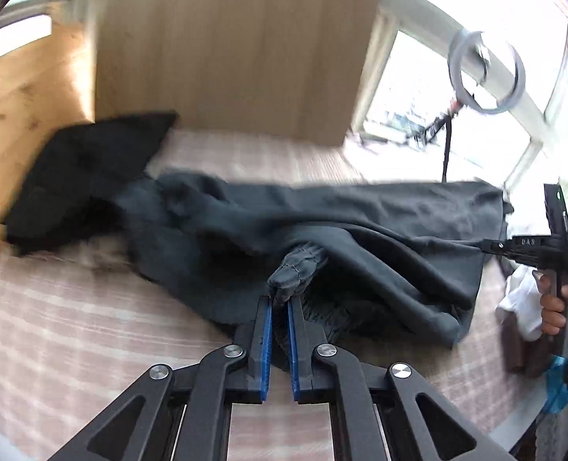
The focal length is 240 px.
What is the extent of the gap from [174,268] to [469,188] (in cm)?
69.4

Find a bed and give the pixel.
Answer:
(69, 327)

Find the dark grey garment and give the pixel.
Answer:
(323,229)

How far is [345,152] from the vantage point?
0.466 meters

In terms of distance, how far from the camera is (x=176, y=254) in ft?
0.583

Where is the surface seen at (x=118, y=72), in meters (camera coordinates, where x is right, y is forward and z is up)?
(-0.322, 0.311, 0.314)

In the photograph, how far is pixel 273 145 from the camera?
0.421 m

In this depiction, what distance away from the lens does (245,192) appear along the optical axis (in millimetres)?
287

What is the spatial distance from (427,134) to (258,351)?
68.3cm

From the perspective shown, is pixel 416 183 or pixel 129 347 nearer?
pixel 129 347

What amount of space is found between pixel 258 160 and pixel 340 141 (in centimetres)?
20.3

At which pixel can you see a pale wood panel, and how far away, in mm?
[225,53], 342 mm

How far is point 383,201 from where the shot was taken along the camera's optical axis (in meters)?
0.365

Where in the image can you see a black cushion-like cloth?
[84,178]

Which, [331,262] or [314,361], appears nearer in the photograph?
[314,361]

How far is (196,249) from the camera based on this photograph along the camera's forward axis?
180 mm

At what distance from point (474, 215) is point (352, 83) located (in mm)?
389

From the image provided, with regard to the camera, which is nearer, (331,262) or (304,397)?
(304,397)

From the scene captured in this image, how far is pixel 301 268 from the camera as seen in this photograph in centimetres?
12.2

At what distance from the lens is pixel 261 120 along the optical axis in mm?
437

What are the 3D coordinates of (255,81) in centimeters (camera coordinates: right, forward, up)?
(-5.2, 38.6, 27.8)
